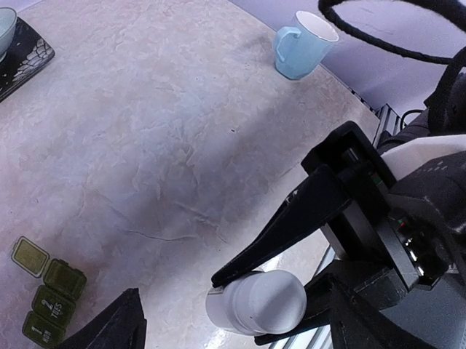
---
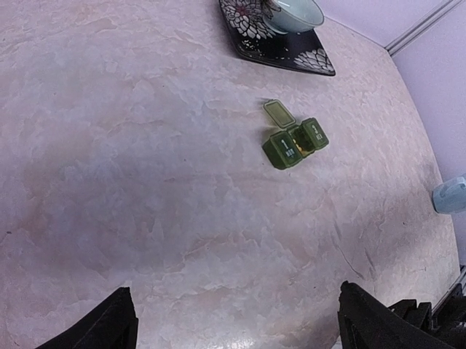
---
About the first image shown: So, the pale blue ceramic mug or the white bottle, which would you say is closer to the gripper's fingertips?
white bottle
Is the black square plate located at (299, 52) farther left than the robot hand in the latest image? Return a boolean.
false
